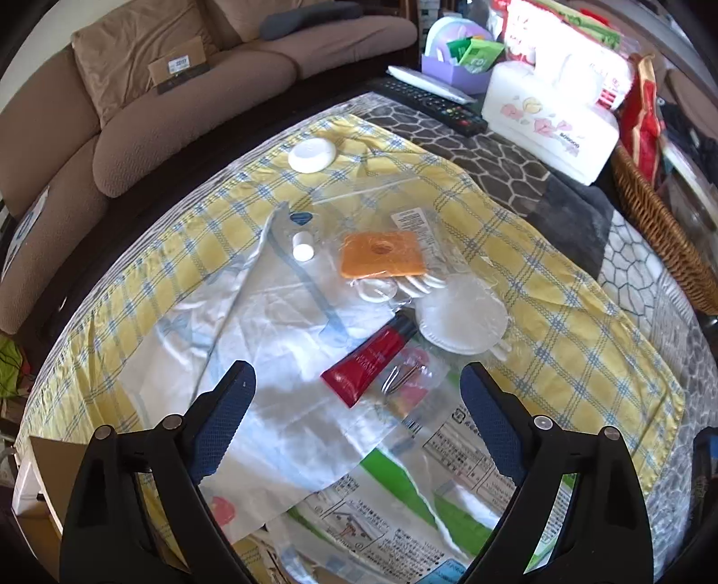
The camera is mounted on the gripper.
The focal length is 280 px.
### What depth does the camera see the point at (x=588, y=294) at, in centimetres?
17.7 cm

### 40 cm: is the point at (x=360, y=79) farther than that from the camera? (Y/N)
Y

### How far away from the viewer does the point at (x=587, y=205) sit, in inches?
8.7 in

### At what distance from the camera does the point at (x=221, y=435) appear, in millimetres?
75 mm

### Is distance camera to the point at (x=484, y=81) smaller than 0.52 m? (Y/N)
Y

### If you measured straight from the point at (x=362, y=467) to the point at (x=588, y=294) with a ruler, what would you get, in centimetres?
22.2 cm

